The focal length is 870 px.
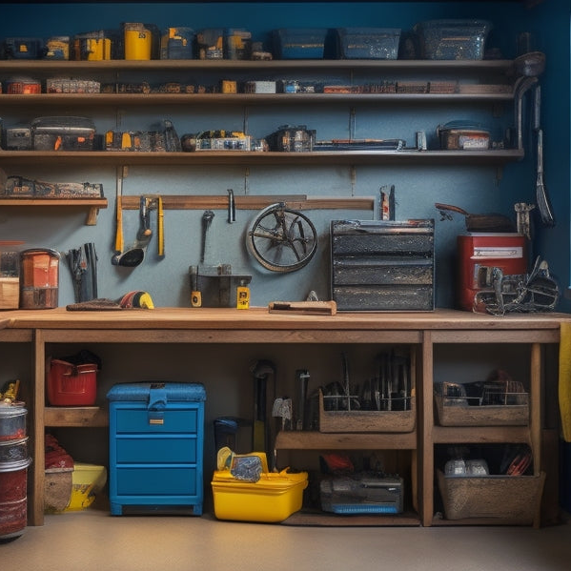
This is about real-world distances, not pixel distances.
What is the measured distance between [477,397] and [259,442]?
4.12 feet

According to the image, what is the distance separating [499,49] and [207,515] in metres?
3.13

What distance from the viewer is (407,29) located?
16.9 feet

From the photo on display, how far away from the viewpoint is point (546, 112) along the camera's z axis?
15.9 feet

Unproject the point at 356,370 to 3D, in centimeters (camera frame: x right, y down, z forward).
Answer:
(42, 50, 515)

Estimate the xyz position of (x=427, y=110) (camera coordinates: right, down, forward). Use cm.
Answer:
(84, -104, 517)

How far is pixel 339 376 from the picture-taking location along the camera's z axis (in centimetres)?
517

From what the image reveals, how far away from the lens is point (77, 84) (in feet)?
16.0

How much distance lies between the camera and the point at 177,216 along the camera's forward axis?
515 centimetres

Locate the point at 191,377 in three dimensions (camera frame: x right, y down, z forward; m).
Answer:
(-0.56, 0.55, 5.15)

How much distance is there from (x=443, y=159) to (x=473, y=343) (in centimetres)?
109

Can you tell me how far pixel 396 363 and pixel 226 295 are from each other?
1.06m

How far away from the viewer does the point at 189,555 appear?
3.95 m

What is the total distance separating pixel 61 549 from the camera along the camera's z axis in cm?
403

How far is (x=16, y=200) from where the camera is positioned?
16.2 ft

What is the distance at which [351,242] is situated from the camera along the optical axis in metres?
4.78

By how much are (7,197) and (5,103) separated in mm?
551

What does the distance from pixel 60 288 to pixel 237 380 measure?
1.18 m
